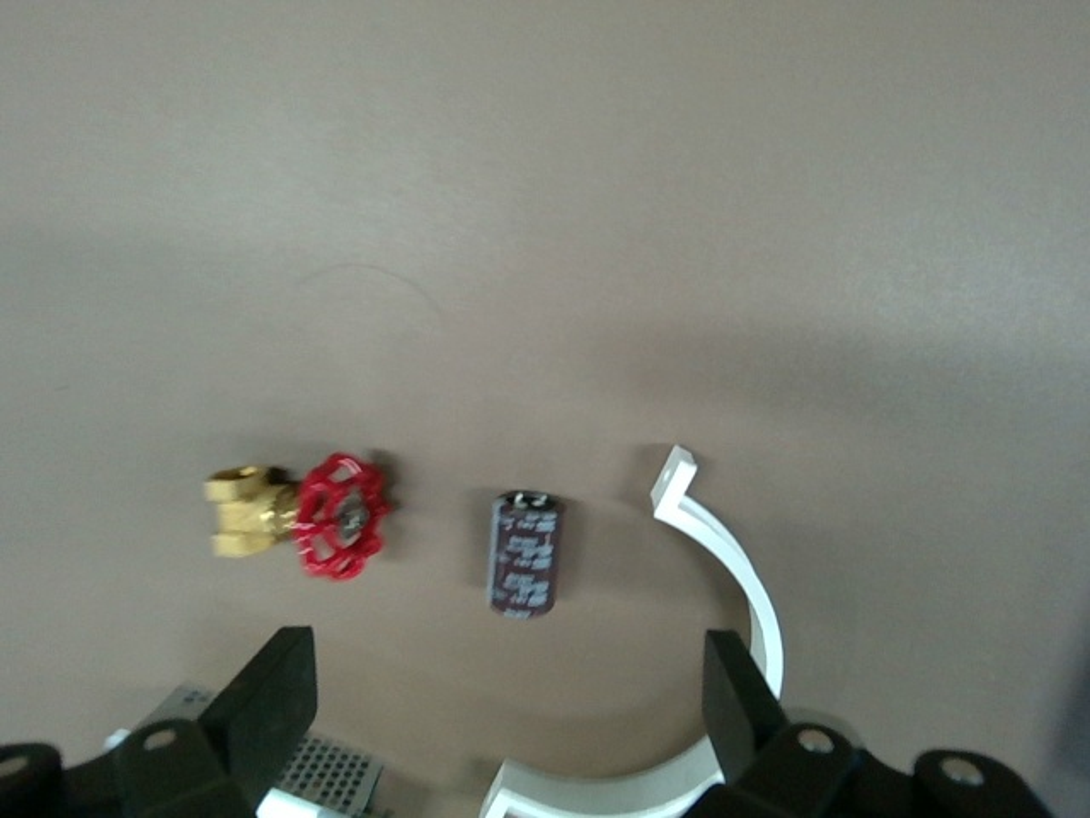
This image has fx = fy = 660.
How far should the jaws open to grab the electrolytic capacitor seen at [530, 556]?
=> 2.8cm.
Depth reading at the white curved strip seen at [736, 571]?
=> 26.6cm.
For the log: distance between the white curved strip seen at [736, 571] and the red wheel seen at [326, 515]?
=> 16.4cm.
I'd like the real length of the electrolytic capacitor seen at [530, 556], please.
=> 5.2cm.
